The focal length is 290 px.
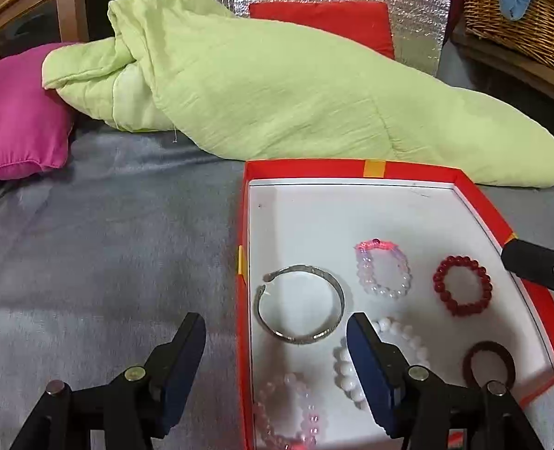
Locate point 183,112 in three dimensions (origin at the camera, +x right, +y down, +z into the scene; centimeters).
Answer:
(-10.0, -12.4, 28.2)

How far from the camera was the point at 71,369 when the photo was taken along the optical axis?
14.7 cm

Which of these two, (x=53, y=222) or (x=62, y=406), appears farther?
(x=53, y=222)

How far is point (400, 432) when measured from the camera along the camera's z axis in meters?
0.059

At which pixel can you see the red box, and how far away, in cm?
(374, 168), 30.0 cm

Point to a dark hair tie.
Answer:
[489,363]

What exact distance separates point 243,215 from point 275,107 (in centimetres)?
14.8

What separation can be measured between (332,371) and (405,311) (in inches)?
2.91

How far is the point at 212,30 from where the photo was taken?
0.280 meters

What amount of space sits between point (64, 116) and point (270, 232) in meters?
0.343

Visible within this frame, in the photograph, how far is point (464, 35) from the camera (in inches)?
24.62

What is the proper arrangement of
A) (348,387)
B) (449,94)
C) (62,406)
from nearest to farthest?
1. (62,406)
2. (348,387)
3. (449,94)

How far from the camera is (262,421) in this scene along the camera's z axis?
137 mm

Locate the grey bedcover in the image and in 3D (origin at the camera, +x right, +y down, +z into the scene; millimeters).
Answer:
(66, 275), at (-198, 43, 211)

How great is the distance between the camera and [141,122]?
1.038 feet

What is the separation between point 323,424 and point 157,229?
0.717 ft

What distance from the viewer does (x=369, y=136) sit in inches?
12.67

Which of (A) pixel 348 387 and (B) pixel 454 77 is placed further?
(B) pixel 454 77

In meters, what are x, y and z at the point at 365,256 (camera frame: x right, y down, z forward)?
(0.074, 0.026, 0.229)

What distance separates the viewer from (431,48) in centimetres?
71.2

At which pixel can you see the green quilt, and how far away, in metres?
(298,89), 0.293 metres
